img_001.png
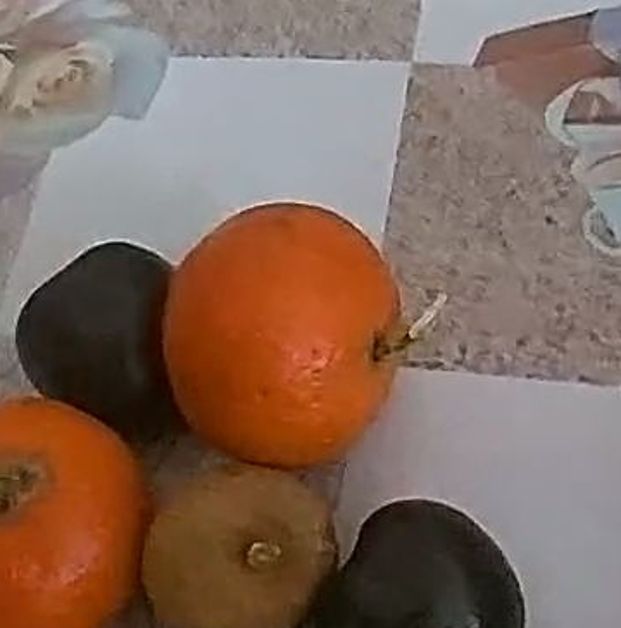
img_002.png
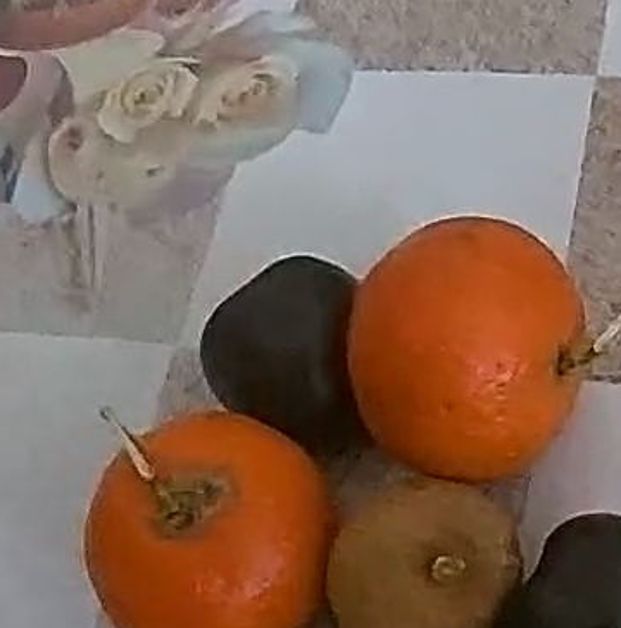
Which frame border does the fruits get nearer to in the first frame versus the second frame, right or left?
left
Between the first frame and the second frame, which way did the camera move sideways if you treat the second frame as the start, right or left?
right
